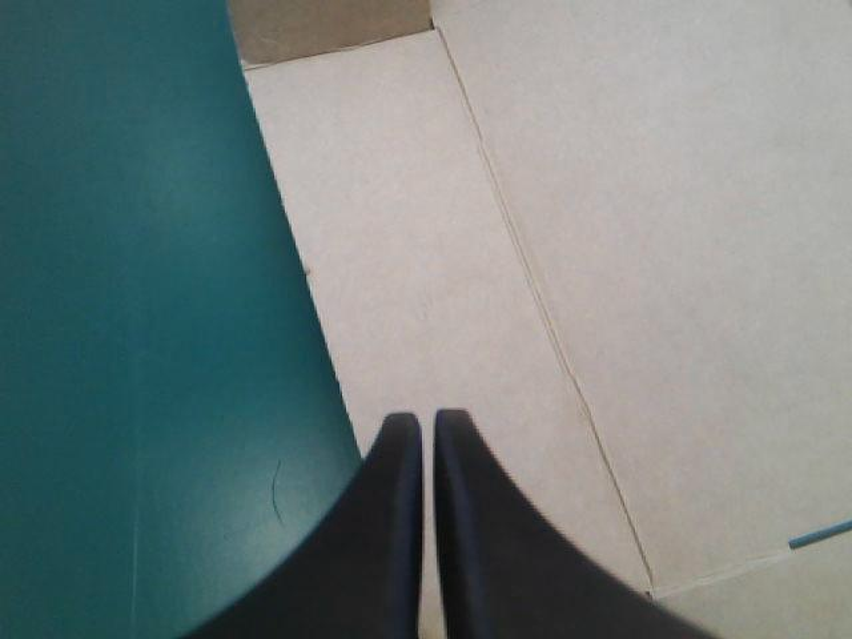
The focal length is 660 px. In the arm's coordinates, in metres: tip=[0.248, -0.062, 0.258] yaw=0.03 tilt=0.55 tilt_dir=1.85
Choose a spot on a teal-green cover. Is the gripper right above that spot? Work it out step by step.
Teal-green cover: at (179, 445)
Where the gripper would land: (489, 421)
Offset right in the picture: about -0.154 m
Offset up in the picture: about -0.007 m
Picture right, in the arm's axes = (cos(yaw), sin(yaw)) = (cos(0.03), sin(0.03)) = (1.000, 0.030)
Picture up, in the arm's axes = (-sin(yaw), cos(yaw)) = (-0.030, 1.000)
Move = offset right * picture right + offset up * picture up = -0.154 * (1.000, 0.030) + (-0.007) * (-0.030, 1.000) = (-0.154, -0.012) m
New position = tip + move = (0.248, -0.062) + (-0.154, -0.012) = (0.094, -0.074) m
Length of the move = sqrt((-0.154)^2 + (-0.012)^2) = 0.154 m
Lined up (within 0.02 m)? 0.154 >= 0.02, so no
